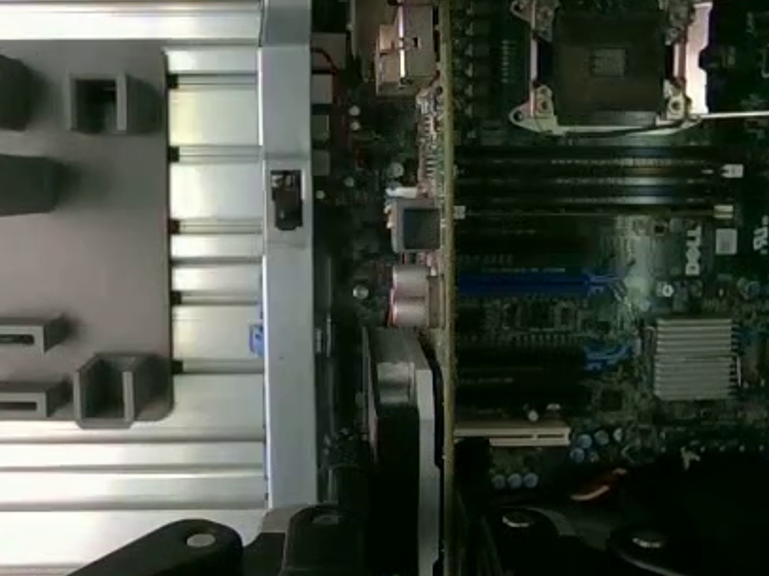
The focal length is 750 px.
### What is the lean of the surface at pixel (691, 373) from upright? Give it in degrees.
roughly 88 degrees

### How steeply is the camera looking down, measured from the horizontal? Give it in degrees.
roughly 81 degrees

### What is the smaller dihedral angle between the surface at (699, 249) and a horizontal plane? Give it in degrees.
roughly 1 degree

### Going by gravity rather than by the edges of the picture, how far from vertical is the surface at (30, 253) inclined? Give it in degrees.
roughly 88 degrees

